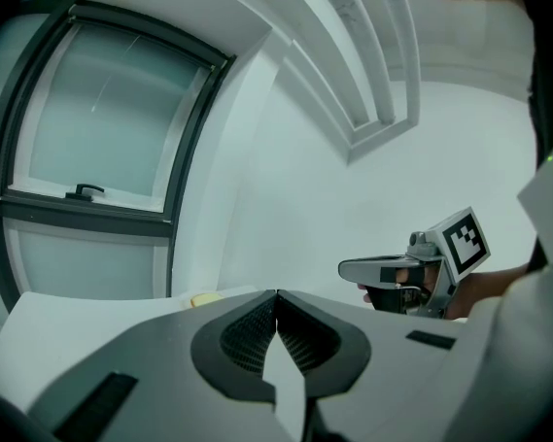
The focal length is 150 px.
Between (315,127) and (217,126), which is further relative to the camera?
(315,127)

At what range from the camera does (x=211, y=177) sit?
0.377m

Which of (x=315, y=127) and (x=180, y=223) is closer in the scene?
(x=180, y=223)

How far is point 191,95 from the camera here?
474 mm

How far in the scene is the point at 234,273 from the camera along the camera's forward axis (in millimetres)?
561

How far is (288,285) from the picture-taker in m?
0.849

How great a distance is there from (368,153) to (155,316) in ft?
4.797

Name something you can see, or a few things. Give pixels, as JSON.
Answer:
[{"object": "bread", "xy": [206, 300]}]

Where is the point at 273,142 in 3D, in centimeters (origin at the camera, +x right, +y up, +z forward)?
(-1.1, 31.0, 53.2)

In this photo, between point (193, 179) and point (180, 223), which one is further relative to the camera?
point (180, 223)

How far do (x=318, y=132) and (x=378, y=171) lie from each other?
0.572m

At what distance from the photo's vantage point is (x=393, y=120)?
829 millimetres

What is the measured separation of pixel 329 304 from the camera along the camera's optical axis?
0.277ft

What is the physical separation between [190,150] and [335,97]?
0.959 meters

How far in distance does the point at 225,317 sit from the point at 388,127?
4.714 feet

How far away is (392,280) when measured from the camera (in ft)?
0.445

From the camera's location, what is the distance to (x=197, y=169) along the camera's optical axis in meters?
0.449

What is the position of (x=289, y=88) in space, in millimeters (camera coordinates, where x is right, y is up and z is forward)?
(58, 577, 506)
